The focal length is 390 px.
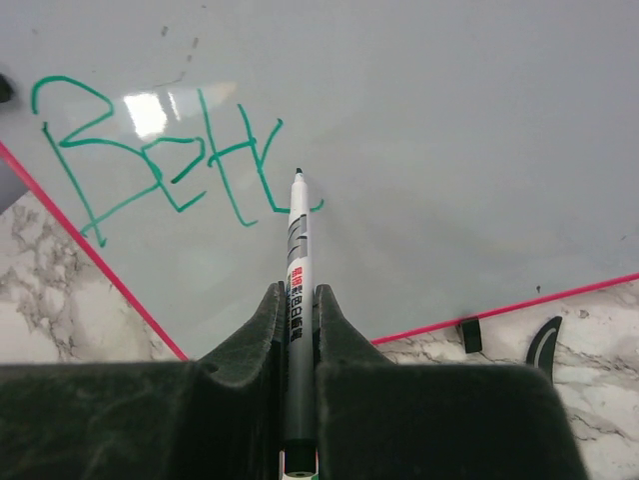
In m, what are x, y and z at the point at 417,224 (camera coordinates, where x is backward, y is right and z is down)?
(-0.245, 0.059, -0.011)

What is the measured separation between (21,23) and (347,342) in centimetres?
20.1

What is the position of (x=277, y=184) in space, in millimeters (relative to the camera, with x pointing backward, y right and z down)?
(-224, -26, -33)

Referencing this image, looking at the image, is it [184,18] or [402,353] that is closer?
[184,18]

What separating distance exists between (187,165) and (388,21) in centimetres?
12.6

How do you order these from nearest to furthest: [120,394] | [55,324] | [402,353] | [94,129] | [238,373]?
[120,394]
[238,373]
[94,129]
[402,353]
[55,324]

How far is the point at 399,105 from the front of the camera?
0.660ft

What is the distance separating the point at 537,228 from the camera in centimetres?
25.3

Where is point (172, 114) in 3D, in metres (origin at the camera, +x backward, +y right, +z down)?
(-0.198, -0.077, -0.065)

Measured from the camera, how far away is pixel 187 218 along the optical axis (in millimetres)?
233

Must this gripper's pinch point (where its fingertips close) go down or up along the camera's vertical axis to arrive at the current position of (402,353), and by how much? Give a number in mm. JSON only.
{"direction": "down", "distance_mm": 70}

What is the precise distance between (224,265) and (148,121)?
9.8 cm

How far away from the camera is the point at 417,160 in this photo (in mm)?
219

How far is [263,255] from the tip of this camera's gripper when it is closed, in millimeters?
108

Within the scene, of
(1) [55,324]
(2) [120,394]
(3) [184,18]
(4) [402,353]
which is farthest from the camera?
(1) [55,324]

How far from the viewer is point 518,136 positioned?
0.703ft

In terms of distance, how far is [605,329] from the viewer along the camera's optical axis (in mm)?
287

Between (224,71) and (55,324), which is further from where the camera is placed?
(55,324)

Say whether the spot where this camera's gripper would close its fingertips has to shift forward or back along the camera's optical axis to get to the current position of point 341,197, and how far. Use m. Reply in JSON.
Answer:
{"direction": "forward", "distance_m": 0.081}

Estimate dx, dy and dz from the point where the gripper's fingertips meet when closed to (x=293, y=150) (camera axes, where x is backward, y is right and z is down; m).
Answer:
(-0.063, -0.010, -0.069)

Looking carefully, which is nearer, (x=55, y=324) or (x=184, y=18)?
(x=184, y=18)

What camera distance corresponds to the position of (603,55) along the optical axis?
192 millimetres

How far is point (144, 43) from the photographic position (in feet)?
0.586

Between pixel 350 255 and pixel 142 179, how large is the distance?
13.3 centimetres

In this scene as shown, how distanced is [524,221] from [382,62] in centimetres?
13.8

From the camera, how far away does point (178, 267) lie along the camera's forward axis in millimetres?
254

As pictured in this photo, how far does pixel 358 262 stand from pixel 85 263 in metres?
0.366
